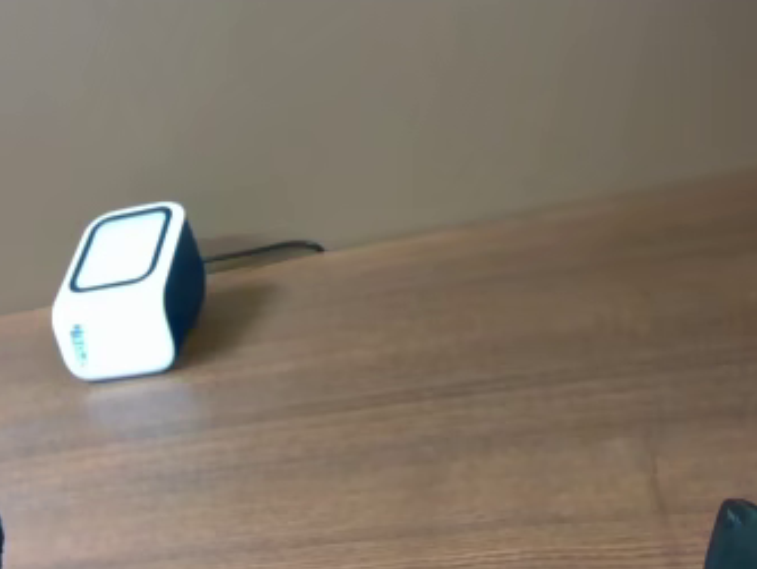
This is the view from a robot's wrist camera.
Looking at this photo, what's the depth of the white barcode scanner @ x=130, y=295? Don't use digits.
Fifty-one centimetres.
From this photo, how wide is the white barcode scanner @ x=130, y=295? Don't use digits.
Twelve centimetres.
